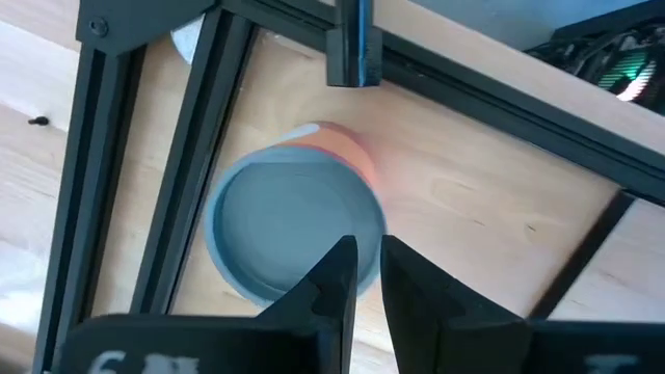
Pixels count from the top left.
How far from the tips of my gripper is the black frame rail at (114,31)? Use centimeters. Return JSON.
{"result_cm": 15.3}
